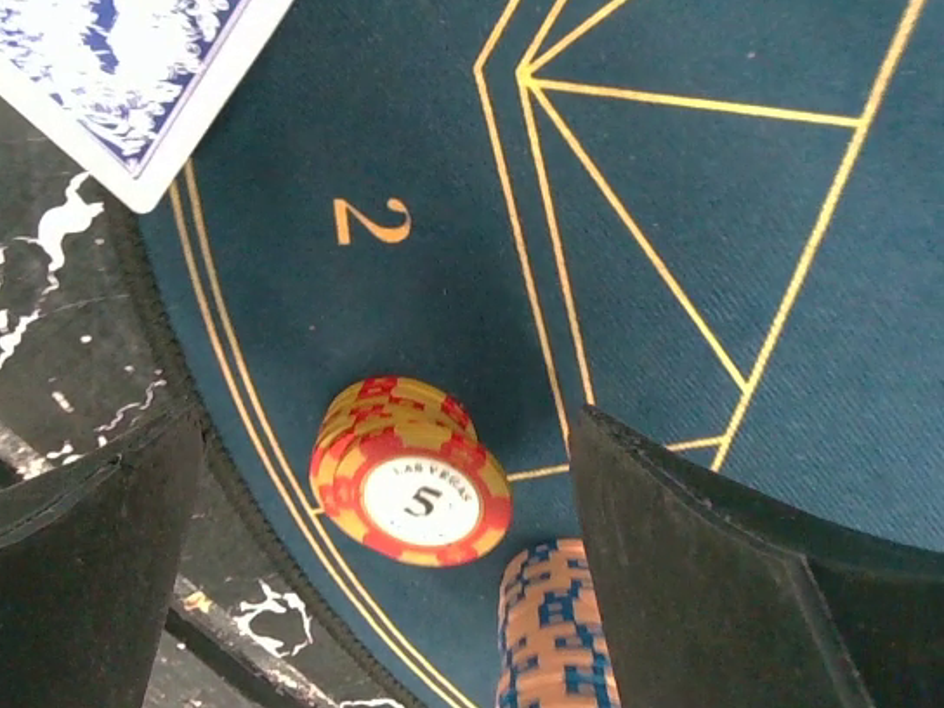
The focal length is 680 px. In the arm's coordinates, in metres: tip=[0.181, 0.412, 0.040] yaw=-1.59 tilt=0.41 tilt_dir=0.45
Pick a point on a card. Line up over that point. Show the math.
Card: at (117, 23)
Where the gripper would land: (382, 420)
Gap right in the picture: about -0.045 m
Gap up in the picture: about 0.080 m
Picture right, in the arm's axes = (cos(yaw), sin(yaw)) = (cos(-1.59), sin(-1.59)) = (-0.019, -1.000)
Picture up, in the arm's axes = (-sin(yaw), cos(yaw)) = (1.000, -0.019)
Move = gap right * picture right + gap up * picture up = -0.045 * (-0.019, -1.000) + 0.080 * (1.000, -0.019) = (0.081, 0.043) m
New position = tip + move = (0.181, 0.412) + (0.081, 0.043) = (0.262, 0.455) m
Distance to move = sqrt(0.081^2 + 0.043^2) = 0.092 m
Already lined up (within 0.02 m)? 0.092 >= 0.02, so no
